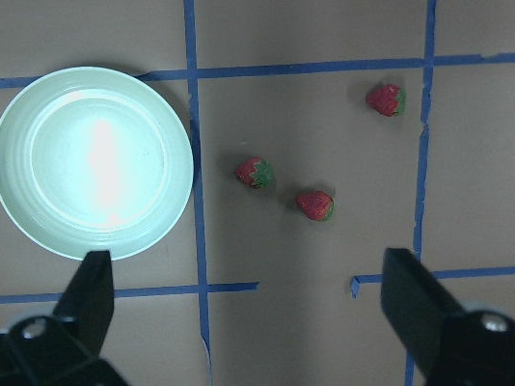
<question>How wide must the gripper open to fit around the strawberry @ (387, 100)? Report lengths in cm. Round it.</question>
<answer>4</answer>
<question>Camera-to-strawberry @ (387, 100) range? Report lengths in cm. Round it.</question>
<answer>43</answer>
<question>Distance, the strawberry @ (387, 100) to the plate @ (94, 161)? Report lengths in cm. Round it.</question>
<answer>30</answer>
